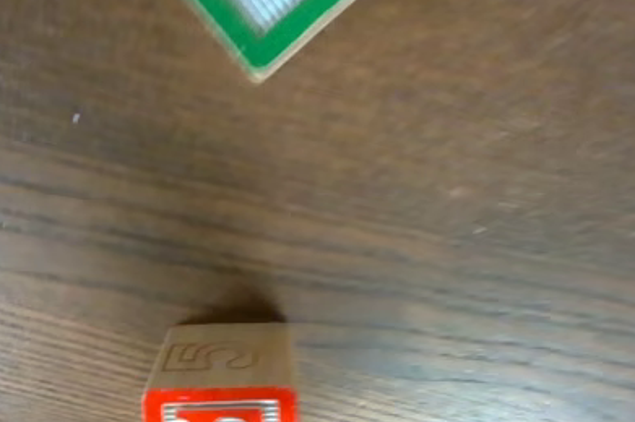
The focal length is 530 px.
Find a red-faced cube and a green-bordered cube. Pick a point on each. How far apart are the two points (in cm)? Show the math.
Red-faced cube: at (220, 400), depth ≈ 10.2 cm
Green-bordered cube: at (267, 18), depth ≈ 8.2 cm
Difference in the image plane ≈ 6.5 cm
Depth difference = 10.2 - 8.2 = 2.0 cm
Total distance = √(difference in the image plane² + depth difference²) = √(6.5² + 2.0²) = 6.8 cm
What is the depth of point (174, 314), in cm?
12.9
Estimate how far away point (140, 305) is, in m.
0.128
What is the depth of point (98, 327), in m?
0.130
